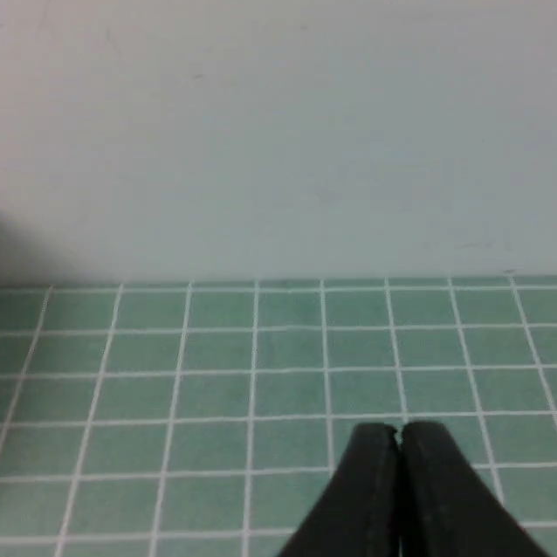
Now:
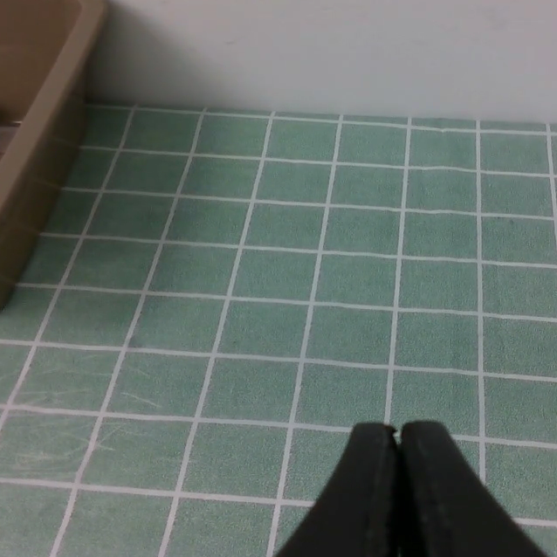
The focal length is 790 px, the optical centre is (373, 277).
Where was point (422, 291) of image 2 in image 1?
[274, 451]
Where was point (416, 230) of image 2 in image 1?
[267, 389]
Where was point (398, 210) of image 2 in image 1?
[249, 372]
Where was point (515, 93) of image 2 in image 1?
[353, 254]
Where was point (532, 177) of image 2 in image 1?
[374, 330]
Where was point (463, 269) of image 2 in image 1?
[313, 425]
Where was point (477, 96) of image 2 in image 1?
[318, 258]
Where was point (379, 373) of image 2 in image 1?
[233, 540]
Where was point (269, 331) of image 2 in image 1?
[119, 508]
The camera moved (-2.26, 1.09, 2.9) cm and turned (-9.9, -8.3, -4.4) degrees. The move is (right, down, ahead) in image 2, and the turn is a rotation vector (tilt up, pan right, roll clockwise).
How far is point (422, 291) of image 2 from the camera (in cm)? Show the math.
Match in image 1: (274, 451)
Lens distortion: small
Without the rotation = (274, 451) rotated by (9.9, 8.3, 4.4) degrees = (383, 307)
Shift in x = 383 - 422 = -39 px
Pixels from centre = 383 - 373 = 10 px
Depth = (focal length * move right - pixels from centre * move ahead) / shift = (790 * (-2.26) - 10 * 2.9) / (-39) = (-1785.4 - 29) / (-39) = -1814.4 / (-39) = 46.5 cm
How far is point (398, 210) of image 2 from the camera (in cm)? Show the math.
Match in image 1: (249, 372)
Lens distortion: small
Without the rotation = (249, 372) rotated by (9.9, 8.3, 4.4) degrees = (363, 229)
Shift in x = 363 - 398 = -35 px
Pixels from centre = 363 - 373 = -10 px
Depth = (focal length * move right - pixels from centre * move ahead) / shift = (790 * (-2.26) - (-10) * 2.9) / (-35) = (-1785.4 - (-29)) / (-35) = -1756.4 / (-35) = 50.2 cm
